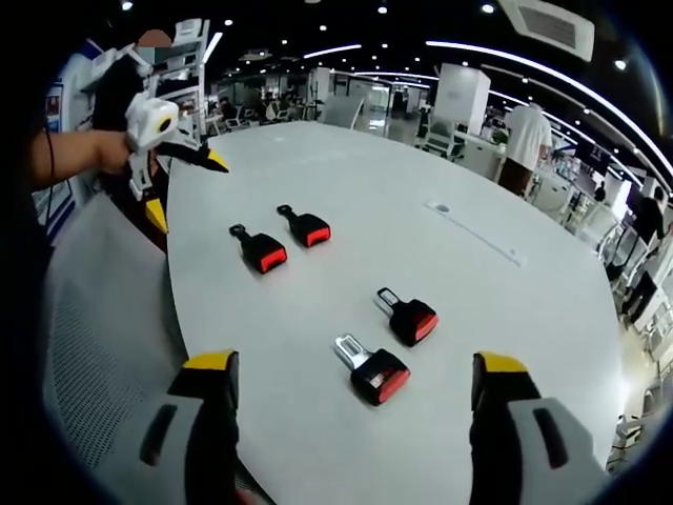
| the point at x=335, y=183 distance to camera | 60 cm |
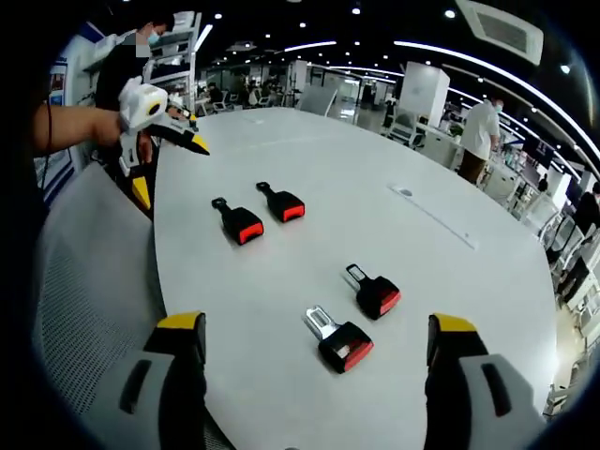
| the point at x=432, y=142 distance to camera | 243 cm |
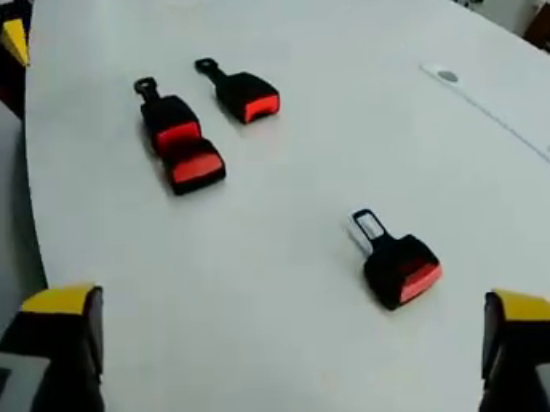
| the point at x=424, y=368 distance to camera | 22 cm |
